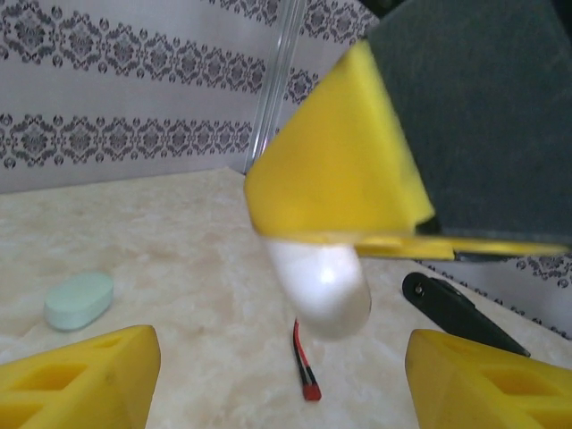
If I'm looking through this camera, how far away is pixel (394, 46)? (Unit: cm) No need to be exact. around 5 cm
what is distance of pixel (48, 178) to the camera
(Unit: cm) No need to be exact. around 50 cm
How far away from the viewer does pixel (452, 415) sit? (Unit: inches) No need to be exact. around 3 in
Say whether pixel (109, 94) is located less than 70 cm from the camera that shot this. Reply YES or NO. YES
